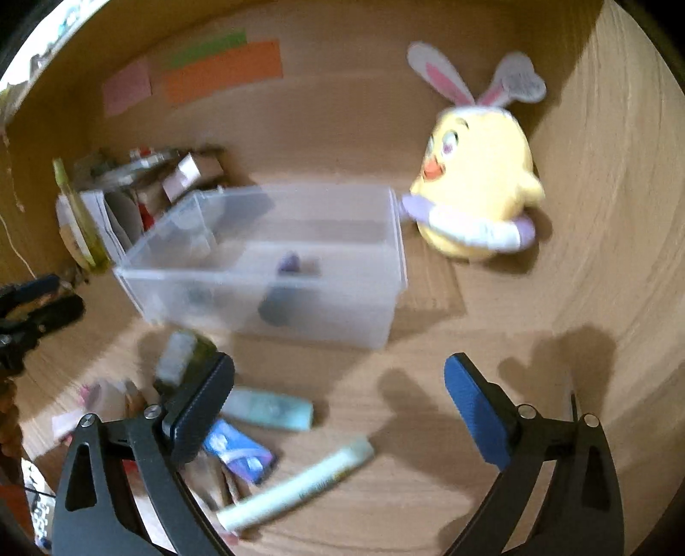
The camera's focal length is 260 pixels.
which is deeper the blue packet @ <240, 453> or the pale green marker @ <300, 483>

The blue packet.

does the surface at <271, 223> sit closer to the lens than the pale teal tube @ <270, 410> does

No.

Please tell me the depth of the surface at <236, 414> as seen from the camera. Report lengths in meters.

0.161 meters.

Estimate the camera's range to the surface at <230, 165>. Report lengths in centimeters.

37.0 centimeters.

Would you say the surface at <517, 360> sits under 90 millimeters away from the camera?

No.

